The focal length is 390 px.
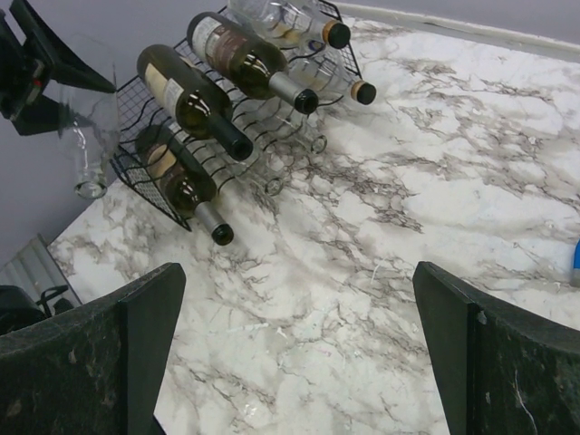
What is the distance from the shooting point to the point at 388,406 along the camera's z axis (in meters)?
0.389

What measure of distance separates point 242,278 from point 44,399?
468 mm

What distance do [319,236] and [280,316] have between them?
0.380ft

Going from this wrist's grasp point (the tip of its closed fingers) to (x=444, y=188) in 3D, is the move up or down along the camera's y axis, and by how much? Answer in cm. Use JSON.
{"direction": "up", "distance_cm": 5.7}

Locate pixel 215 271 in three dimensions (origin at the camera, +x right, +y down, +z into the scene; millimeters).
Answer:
(-105, 76, 564)

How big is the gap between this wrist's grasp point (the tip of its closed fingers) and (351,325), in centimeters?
32.3

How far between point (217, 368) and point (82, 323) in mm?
430

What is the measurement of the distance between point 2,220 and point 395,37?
2.513 ft

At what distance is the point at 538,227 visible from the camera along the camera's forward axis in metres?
0.419

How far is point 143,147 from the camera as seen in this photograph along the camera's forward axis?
652 millimetres

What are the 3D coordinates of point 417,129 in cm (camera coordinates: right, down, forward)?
(18.4, -12.7, 55.6)

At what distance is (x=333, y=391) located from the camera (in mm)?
418

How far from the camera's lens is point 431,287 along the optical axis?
12.5 centimetres

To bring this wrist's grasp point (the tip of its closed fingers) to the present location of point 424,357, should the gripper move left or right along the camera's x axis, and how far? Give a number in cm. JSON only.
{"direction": "right", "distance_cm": 13.6}

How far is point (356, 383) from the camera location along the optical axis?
412 mm

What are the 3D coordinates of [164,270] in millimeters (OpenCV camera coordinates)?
(-42, 18, 135)

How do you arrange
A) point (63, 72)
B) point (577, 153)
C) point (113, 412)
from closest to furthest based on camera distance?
point (113, 412) → point (63, 72) → point (577, 153)

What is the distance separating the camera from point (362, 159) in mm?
564

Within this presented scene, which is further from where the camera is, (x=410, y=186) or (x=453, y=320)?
(x=410, y=186)

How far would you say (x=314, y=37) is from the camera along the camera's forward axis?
0.508 meters

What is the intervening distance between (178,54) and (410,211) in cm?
39.8

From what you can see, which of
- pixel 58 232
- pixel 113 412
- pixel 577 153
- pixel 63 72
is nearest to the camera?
pixel 113 412

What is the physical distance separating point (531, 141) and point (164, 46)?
1.737 ft

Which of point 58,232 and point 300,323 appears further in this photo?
point 58,232

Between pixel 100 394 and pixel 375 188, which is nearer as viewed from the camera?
pixel 100 394

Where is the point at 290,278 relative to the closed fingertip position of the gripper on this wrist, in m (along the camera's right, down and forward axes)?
(-0.003, 0.059, 0.361)

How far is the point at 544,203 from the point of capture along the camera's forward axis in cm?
43.0
